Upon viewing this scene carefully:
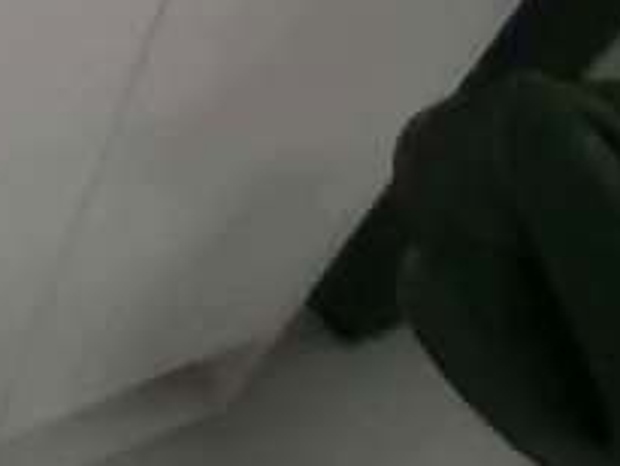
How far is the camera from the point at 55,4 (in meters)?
0.237

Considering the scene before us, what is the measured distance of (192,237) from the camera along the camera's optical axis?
37.4 cm

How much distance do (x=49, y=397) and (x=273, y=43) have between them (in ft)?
0.563

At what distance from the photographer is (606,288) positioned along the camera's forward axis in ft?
0.379

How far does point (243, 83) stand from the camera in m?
0.324

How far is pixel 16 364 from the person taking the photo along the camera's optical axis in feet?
1.159

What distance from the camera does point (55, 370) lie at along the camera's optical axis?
14.81 inches

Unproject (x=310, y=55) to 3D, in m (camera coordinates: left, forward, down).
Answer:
(0.001, 0.346, -0.061)

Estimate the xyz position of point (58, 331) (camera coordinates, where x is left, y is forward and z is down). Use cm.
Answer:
(9.1, 35.2, 3.6)

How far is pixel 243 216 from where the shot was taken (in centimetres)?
39.3

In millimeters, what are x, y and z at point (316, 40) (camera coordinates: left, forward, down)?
(-1, 343, -66)

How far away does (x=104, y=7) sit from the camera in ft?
0.824

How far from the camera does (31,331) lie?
341 mm
